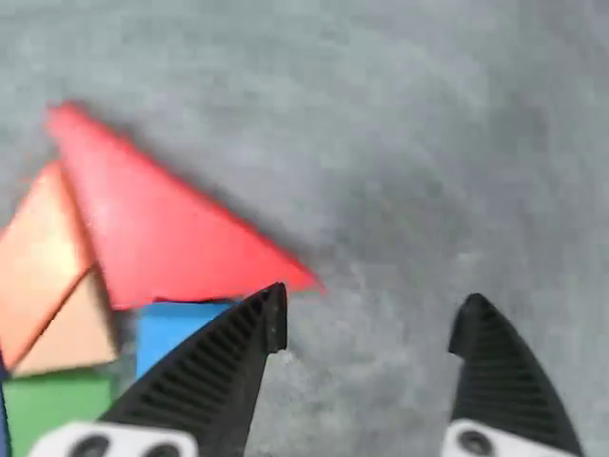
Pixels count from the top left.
<question>Distance from camera: which is greater, the surface at (x=258, y=342) or the red triangle at (x=162, y=243)? Format: JSON</question>
<answer>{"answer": "red triangle at (x=162, y=243)"}</answer>
<question>Give me the range from the camera to the surface at (x=53, y=170). I need it in millimetres. Format: JSON</question>
<answer>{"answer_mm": 132}</answer>
<question>In three-dimensional space, how far apart are the surface at (x=305, y=261) and the red triangle at (x=162, y=243) in millimetres? Format: JSON</question>
<answer>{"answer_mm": 51}</answer>
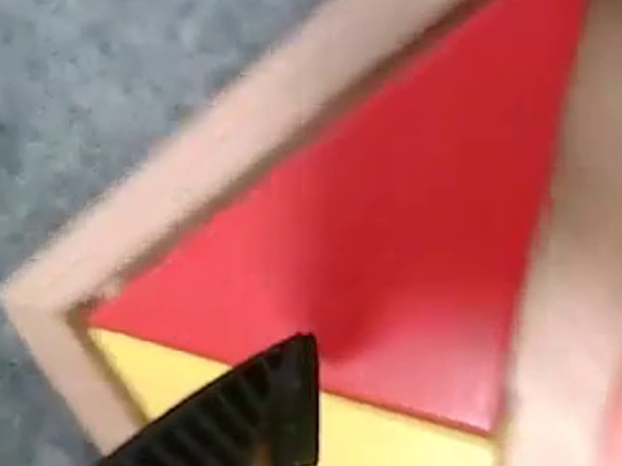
<question>Distance from camera: which is greater, the surface at (x=592, y=112) or the surface at (x=116, y=22)? Format: JSON</question>
<answer>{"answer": "surface at (x=116, y=22)"}</answer>
<question>Give me the range from the camera to the red triangle at (x=411, y=229). I need it in millimetres. Format: JSON</question>
<answer>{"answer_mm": 128}</answer>
<question>In three-dimensional space, how far apart are the red triangle at (x=411, y=229) and the surface at (x=139, y=194) in millimetres? Format: JSON</question>
<answer>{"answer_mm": 47}</answer>
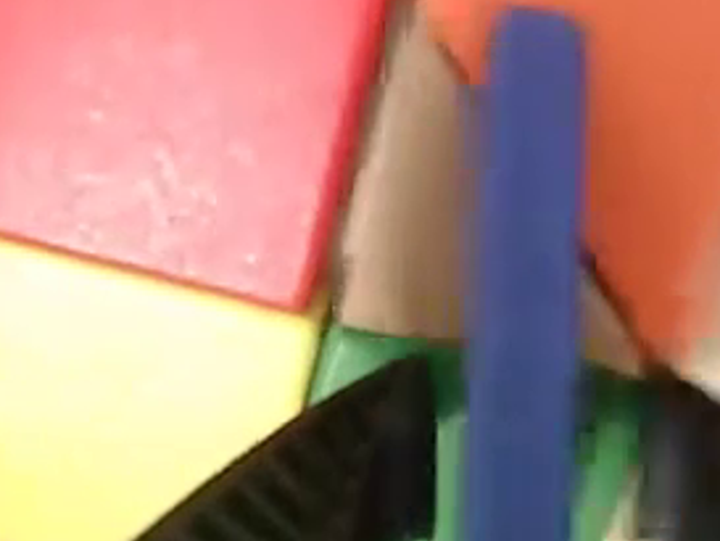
<question>Give me the range from the camera to the orange triangle at (x=592, y=27). I need it in millimetres. Format: JSON</question>
<answer>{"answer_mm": 103}</answer>
<question>In three-dimensional space, how far apart are the surface at (x=96, y=193) and the orange triangle at (x=592, y=27) in millimetres? Format: JSON</question>
<answer>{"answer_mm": 51}</answer>
